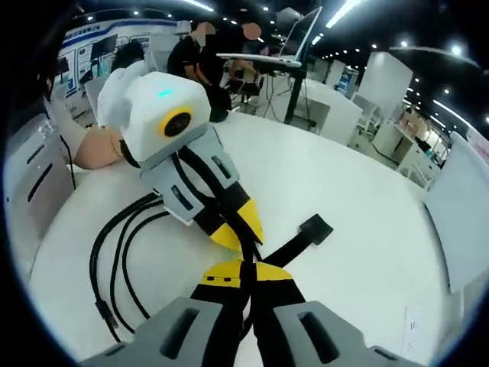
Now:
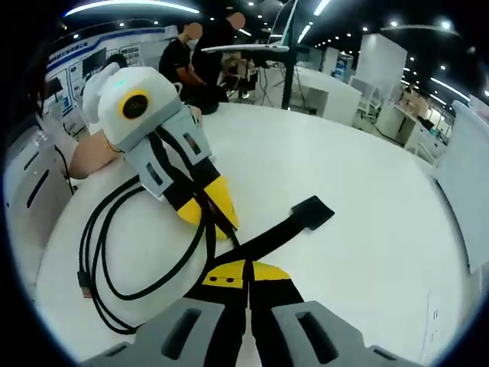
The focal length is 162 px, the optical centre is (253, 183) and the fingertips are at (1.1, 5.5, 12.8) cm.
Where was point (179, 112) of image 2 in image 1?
[206, 132]
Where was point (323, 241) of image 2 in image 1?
[324, 255]
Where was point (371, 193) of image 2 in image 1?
[366, 214]
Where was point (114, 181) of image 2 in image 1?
[119, 185]
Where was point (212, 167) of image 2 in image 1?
[243, 191]
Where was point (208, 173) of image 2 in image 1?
[240, 197]
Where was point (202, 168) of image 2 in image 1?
[233, 192]
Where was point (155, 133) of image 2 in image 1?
[176, 153]
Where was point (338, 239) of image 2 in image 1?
[336, 254]
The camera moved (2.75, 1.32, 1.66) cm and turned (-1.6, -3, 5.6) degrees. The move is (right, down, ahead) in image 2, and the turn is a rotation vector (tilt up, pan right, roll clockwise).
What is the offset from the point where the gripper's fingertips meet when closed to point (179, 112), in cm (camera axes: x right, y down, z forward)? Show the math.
Same point in image 1: (206, 132)
Lens distortion: too large to triangulate
Depth ≈ 13.9 cm
Right of the camera ≈ -7.4 cm
Down from the camera ≈ -7.2 cm
Offset = (right, down, depth) - fingertips = (-7.4, -7.2, 13.9) - (1.1, 5.5, 12.8) = (-8.5, -12.7, 1.1) cm
Between the fingers? no
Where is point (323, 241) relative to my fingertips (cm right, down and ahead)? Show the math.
Same point in image 1: (324, 255)
Lens distortion: too large to triangulate
Depth ≈ 14.6 cm
Right of the camera ≈ 7.1 cm
Down from the camera ≈ 5.9 cm
Offset = (right, down, depth) - fingertips = (7.1, 5.9, 14.6) - (1.1, 5.5, 12.8) = (6.0, 0.4, 1.8) cm
Between the fingers? no
